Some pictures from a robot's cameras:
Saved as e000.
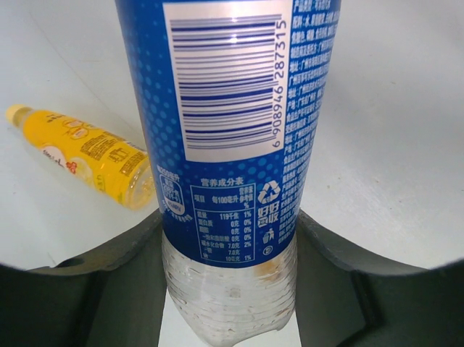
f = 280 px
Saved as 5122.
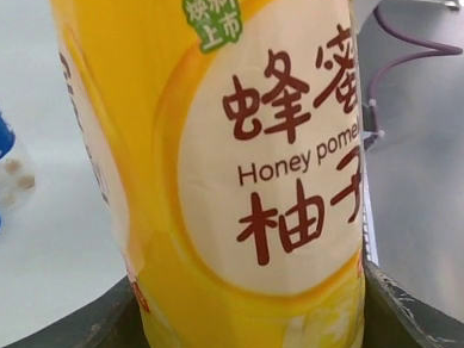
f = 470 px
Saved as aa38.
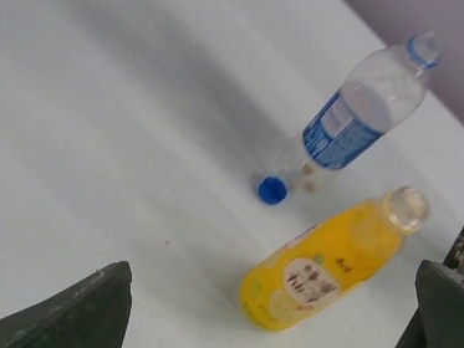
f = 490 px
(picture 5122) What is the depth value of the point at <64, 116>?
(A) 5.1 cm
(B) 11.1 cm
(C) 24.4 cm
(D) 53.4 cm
(D) 53.4 cm
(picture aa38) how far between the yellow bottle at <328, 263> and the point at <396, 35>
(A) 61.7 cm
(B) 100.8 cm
(A) 61.7 cm
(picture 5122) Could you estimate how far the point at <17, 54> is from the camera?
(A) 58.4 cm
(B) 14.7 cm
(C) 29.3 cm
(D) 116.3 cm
(A) 58.4 cm
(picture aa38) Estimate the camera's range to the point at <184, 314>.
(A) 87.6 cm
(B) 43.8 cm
(B) 43.8 cm
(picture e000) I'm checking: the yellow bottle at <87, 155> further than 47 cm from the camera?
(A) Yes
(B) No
(B) No
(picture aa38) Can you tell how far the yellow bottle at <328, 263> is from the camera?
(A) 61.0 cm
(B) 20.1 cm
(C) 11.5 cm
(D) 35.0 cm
(D) 35.0 cm
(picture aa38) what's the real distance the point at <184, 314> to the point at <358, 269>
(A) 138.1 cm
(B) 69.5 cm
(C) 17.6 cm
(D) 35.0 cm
(C) 17.6 cm
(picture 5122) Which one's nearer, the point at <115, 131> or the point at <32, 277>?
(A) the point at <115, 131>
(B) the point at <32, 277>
(A) the point at <115, 131>
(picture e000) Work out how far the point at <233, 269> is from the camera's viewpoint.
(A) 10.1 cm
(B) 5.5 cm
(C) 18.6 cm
(A) 10.1 cm
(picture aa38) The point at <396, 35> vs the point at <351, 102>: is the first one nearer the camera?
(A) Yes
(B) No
(B) No
